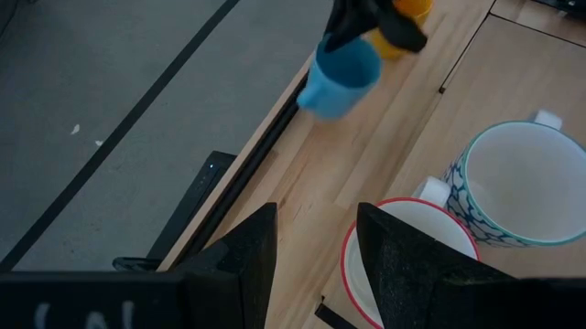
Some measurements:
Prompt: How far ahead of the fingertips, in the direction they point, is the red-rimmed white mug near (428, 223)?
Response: approximately 6.8 cm

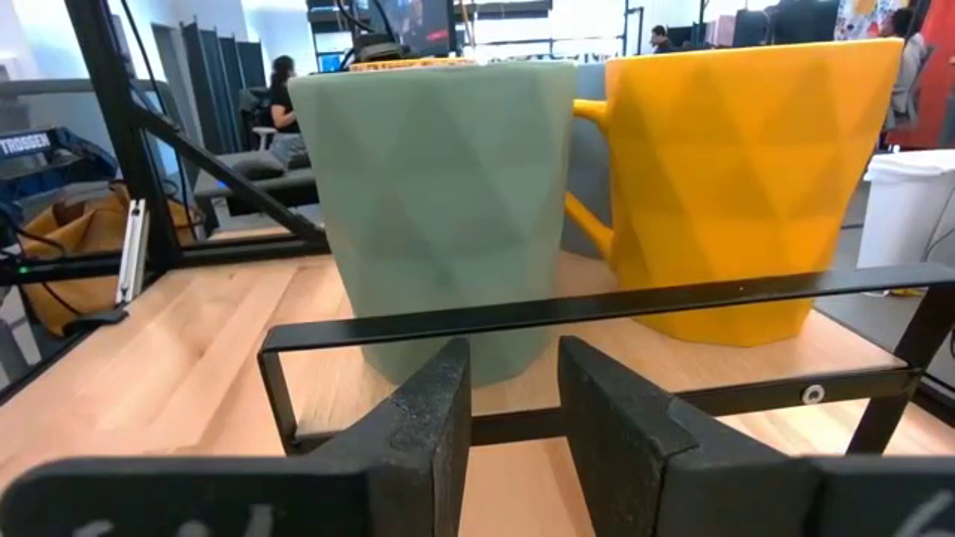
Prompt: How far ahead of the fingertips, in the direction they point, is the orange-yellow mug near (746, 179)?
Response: approximately 7.3 cm

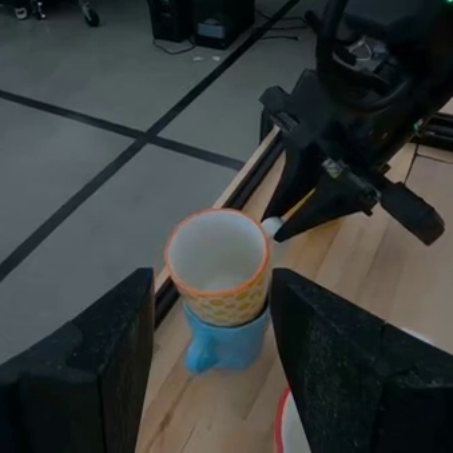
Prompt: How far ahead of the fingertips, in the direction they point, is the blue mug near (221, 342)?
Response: approximately 24.0 cm

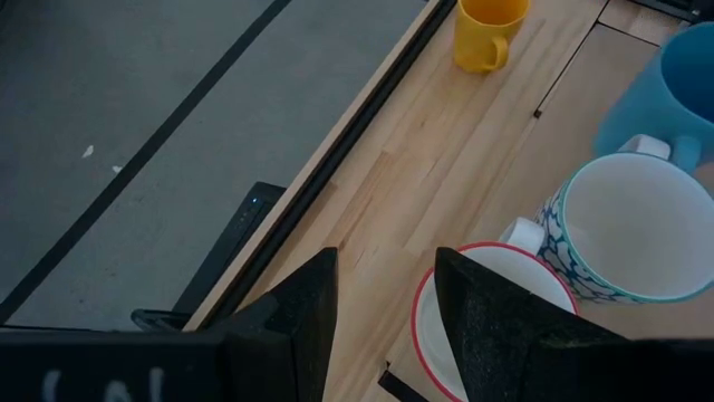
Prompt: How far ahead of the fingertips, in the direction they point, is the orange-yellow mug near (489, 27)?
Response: approximately 37.8 cm

